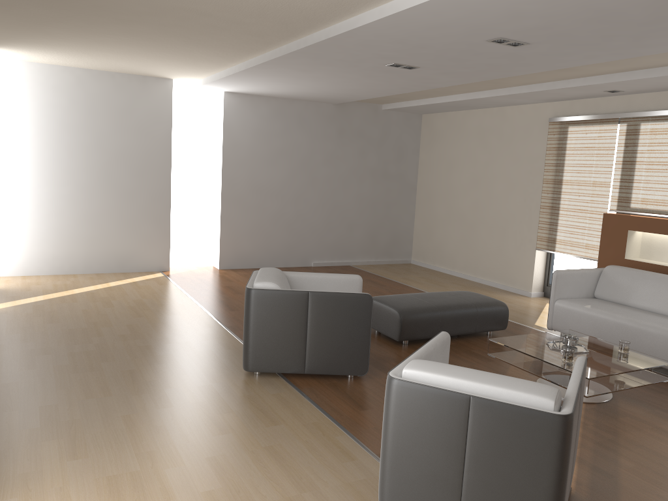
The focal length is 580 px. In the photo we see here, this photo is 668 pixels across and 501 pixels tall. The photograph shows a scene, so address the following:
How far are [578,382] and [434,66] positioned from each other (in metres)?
3.64

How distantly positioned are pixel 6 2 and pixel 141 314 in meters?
2.91

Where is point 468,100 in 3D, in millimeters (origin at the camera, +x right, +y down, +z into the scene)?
(1766, -1963, 7585)

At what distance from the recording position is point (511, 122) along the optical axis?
25.8 feet

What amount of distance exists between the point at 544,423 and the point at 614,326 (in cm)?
338

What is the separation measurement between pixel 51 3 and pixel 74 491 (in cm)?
338

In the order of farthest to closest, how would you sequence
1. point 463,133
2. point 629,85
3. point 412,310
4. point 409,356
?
1. point 463,133
2. point 629,85
3. point 412,310
4. point 409,356

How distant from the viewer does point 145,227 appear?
25.6ft

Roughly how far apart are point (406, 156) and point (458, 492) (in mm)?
7712

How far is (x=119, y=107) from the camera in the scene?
7429 millimetres

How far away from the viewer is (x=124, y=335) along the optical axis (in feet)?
16.4

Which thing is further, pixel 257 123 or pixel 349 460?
pixel 257 123

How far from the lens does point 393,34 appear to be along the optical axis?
4205 mm

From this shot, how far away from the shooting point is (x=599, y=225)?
668 cm

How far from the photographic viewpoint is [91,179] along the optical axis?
7393mm

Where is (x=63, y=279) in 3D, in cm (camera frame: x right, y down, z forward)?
(-333, 36, 712)

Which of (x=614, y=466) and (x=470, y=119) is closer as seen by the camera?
(x=614, y=466)

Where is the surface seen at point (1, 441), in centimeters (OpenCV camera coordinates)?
(-175, 101, 305)

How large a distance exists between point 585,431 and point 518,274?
14.4 feet

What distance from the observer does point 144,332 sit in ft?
16.8

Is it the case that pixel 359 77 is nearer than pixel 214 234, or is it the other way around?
pixel 359 77

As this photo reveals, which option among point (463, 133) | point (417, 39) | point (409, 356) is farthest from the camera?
point (463, 133)

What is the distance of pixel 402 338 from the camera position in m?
5.07
